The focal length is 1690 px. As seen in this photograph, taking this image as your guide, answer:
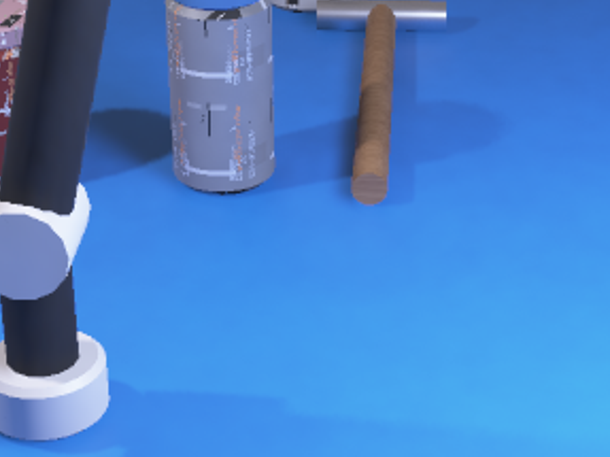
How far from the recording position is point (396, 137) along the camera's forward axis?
1.256 metres

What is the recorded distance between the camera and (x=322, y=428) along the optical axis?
0.940 m

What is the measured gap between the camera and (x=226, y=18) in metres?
1.109

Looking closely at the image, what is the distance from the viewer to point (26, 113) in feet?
2.789

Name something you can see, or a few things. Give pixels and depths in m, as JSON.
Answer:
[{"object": "jar", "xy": [219, 75], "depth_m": 1.128}]
